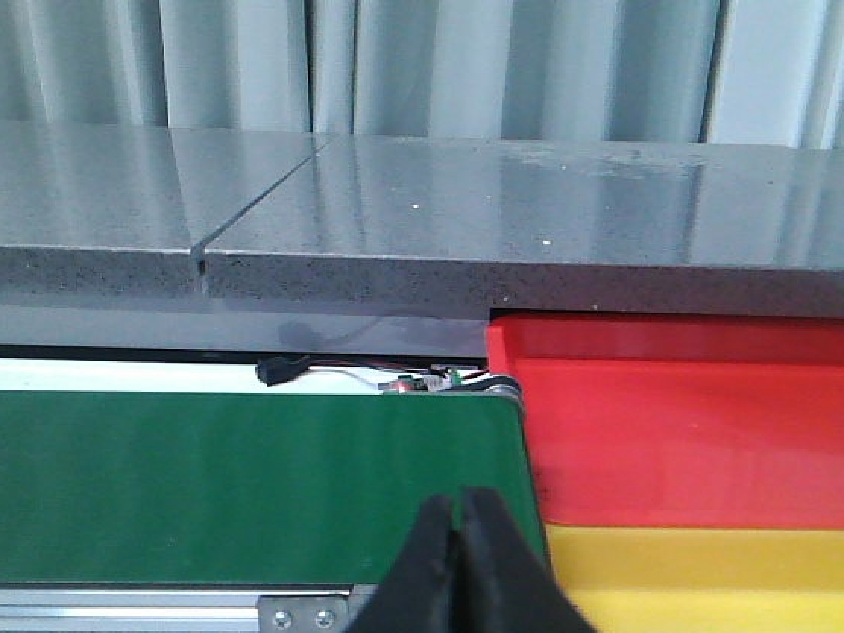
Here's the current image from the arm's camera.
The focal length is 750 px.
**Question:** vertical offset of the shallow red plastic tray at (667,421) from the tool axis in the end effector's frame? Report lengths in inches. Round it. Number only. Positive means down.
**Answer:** 6

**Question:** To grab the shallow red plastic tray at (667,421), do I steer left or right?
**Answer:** right

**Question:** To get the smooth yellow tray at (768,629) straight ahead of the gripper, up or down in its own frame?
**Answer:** down

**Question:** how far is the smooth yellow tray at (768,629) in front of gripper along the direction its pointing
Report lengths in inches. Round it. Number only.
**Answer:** 7

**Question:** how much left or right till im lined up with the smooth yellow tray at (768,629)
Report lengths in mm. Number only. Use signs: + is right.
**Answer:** 144

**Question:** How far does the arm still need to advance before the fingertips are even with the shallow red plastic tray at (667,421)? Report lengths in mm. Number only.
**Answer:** 374

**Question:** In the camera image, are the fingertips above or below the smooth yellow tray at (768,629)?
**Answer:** above

